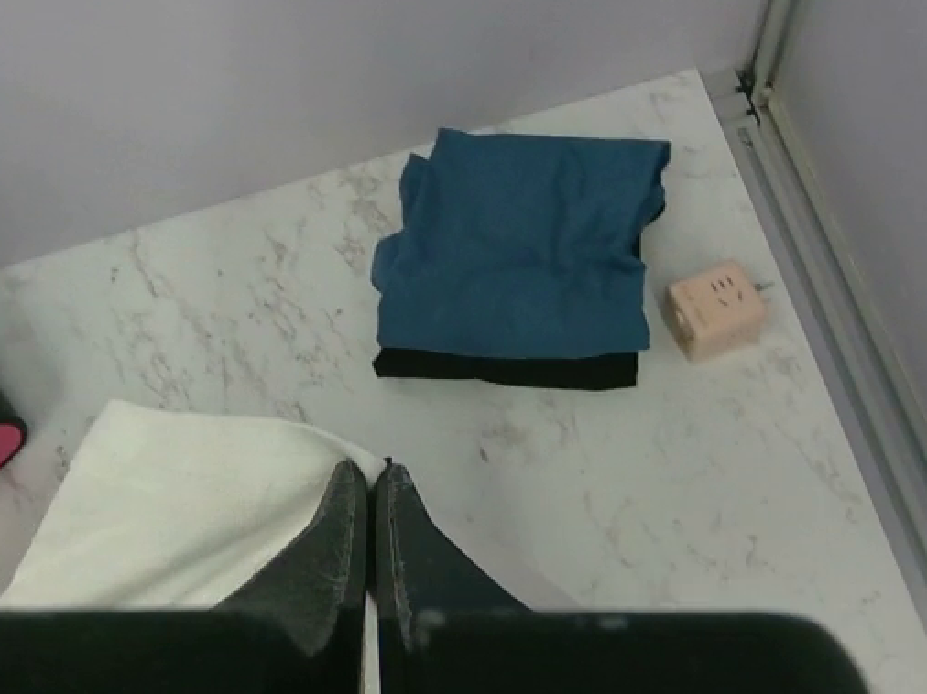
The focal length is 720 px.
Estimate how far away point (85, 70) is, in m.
0.615
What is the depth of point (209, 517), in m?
0.174
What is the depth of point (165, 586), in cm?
17.7
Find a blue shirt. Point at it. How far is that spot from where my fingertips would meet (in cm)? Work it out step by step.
Where the fingertips would meet: pixel (373, 481), depth ≈ 14.9 cm
Blue shirt: pixel (523, 242), depth ≈ 61.0 cm
Forward = object depth - fingertip depth = 61.0 - 14.9 = 46.1 cm
Right of the fingertips ≈ 12.1 cm
Down from the fingertips ≈ -13.9 cm
Straight-line distance = sqrt(forward^2 + right^2 + down^2) = sqrt(46.1^2 + 12.1^2 + (-13.9)^2) = 49.6 cm
